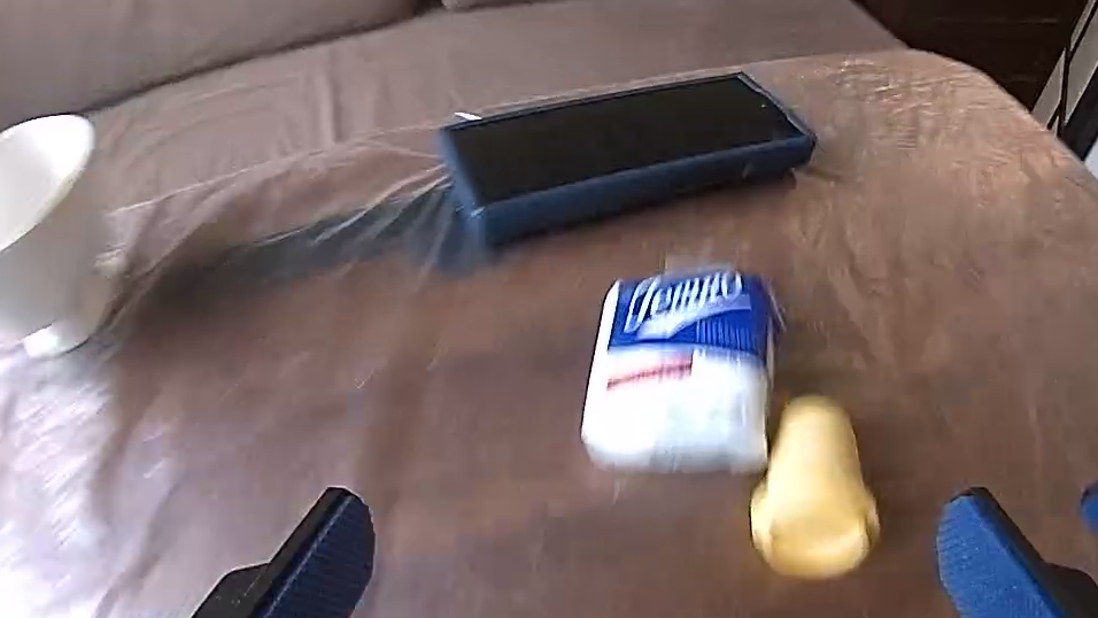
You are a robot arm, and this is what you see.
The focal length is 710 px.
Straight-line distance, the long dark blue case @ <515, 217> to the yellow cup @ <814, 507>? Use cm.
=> Around 14.9 cm
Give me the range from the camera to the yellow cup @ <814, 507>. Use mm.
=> Around 181 mm
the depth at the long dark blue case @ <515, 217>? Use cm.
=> Around 25.7 cm
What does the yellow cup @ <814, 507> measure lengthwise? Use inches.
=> Around 2.1 in
